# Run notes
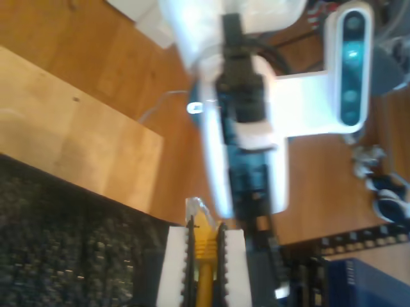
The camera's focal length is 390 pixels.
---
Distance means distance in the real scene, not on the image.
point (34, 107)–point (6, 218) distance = 238 mm
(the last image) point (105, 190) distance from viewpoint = 664 mm
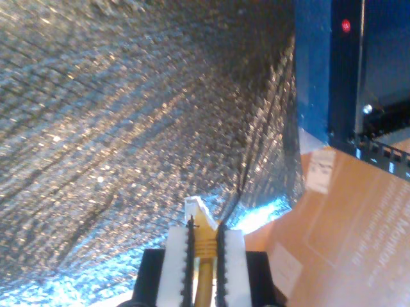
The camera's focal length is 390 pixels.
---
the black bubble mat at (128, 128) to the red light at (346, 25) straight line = 254 mm
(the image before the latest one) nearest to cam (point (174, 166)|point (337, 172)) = point (174, 166)
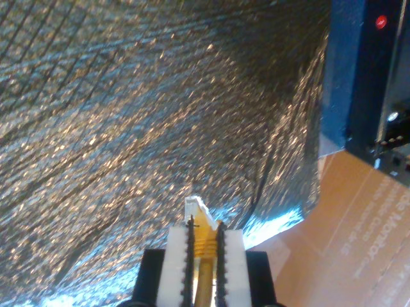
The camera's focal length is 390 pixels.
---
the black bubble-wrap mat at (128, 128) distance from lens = 268 mm
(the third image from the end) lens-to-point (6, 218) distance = 455 mm
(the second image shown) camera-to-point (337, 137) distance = 459 mm
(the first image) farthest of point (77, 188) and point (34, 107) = point (34, 107)
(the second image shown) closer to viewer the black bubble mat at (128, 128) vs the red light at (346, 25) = the black bubble mat
